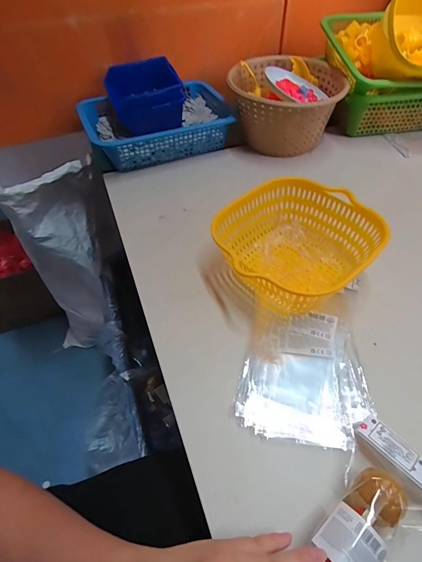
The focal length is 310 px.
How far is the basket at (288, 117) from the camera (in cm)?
64.1
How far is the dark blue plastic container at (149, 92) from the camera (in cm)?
61.1
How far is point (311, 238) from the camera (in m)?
0.39
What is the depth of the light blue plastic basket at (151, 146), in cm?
64.7
